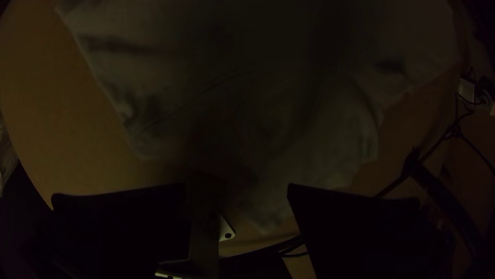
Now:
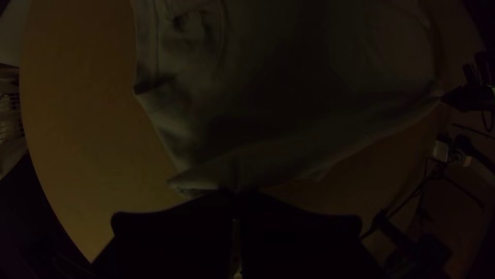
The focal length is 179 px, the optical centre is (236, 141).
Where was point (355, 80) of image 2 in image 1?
out of view
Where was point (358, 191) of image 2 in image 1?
[384, 112]
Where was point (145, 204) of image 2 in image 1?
[83, 146]
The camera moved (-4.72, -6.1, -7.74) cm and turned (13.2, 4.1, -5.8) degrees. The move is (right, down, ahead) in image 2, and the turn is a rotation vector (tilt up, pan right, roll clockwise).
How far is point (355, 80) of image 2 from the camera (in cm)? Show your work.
Same point in image 1: out of view, so can't triangulate
Depth by eye ≈ 15.9 cm
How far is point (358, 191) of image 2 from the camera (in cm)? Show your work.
Same point in image 1: (384, 112)
Lens distortion: too large to triangulate
Depth by eye ≈ 22.7 cm
